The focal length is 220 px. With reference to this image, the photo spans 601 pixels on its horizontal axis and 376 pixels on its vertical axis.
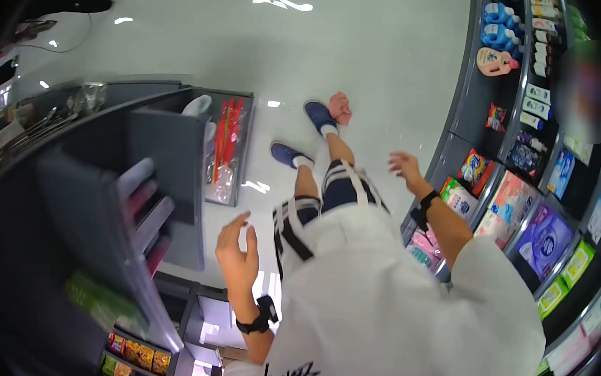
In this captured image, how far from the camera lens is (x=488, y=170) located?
1041mm

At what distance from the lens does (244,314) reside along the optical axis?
36.8cm

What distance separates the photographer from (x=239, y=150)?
3.905ft

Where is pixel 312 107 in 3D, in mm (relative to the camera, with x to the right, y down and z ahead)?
(72, -482, 1251)

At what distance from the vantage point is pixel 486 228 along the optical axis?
35.62 inches

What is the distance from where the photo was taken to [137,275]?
327 mm

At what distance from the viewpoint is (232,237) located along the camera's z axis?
37.5cm

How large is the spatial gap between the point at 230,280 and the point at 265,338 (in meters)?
0.141

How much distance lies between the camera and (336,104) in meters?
1.232

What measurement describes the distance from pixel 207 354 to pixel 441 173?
2.416 meters

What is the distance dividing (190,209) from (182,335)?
168.0 centimetres

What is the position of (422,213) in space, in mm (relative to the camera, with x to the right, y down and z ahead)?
(325, 65, 521)

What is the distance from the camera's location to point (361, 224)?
1.680ft

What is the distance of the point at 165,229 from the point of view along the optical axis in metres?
0.760

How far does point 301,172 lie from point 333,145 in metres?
0.249

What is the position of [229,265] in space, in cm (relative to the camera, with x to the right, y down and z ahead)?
(-13.0, 14.1, 37.0)
